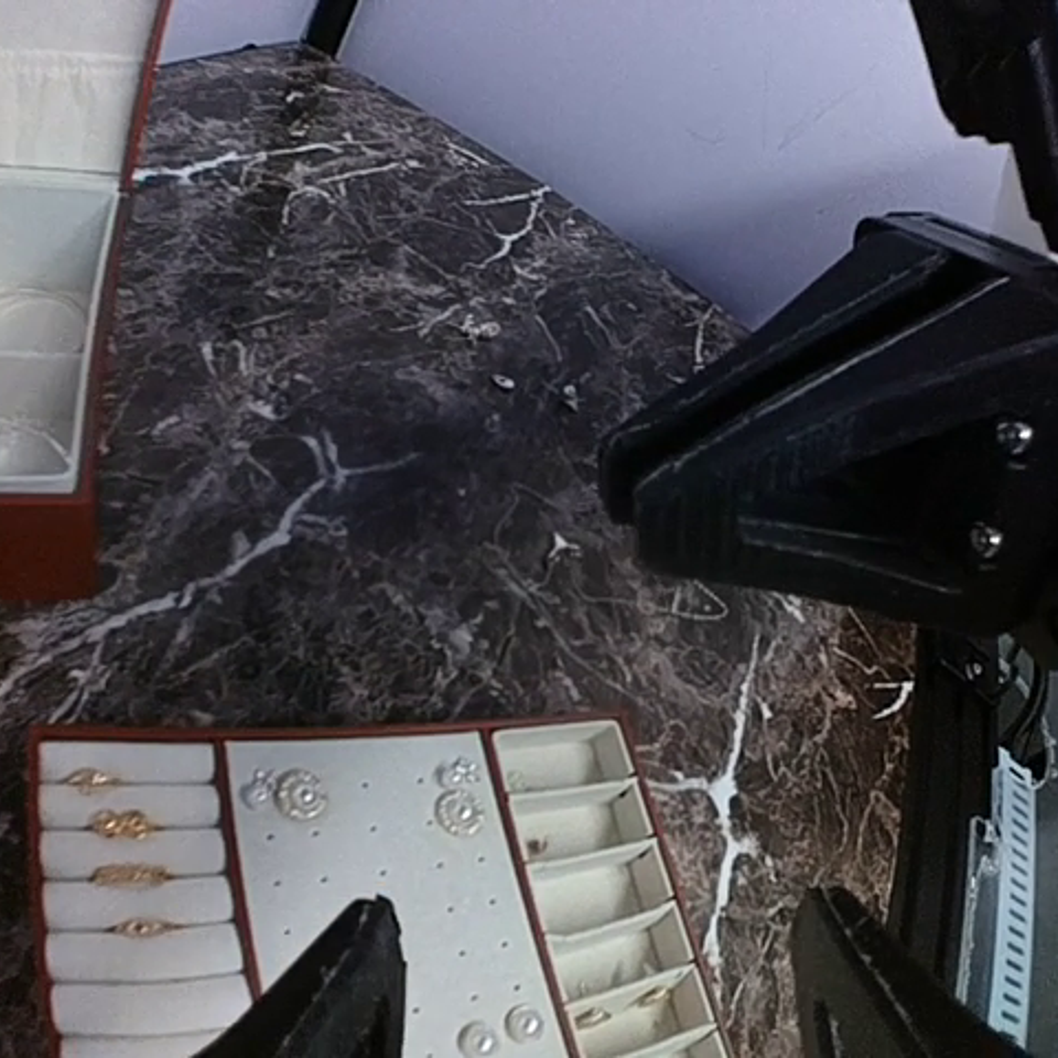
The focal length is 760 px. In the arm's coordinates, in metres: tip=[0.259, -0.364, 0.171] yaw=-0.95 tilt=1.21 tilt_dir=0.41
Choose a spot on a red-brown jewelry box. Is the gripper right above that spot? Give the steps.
Red-brown jewelry box: at (192, 854)
Going straight down, the gripper lands at: (356, 1011)
Offset right in the picture ≈ -0.059 m
Offset up in the picture ≈ 0.033 m
Picture right, in the arm's axes = (cos(yaw), sin(yaw)) = (cos(-0.95), sin(-0.95)) = (0.582, -0.813)
Picture up, in the arm's axes = (-sin(yaw), cos(yaw)) = (0.813, 0.582)
Move = offset right · picture right + offset up · picture up = -0.059 · (0.582, -0.813) + 0.033 · (0.813, 0.582) = (-0.008, 0.067) m
Goal = tip + move = (0.259, -0.364) + (-0.008, 0.067) = (0.251, -0.297) m
Length of the move = √((-0.008)² + 0.067²) = 0.067 m
Lined up (within 0.02 m)? 0.067 ≥ 0.02, so no
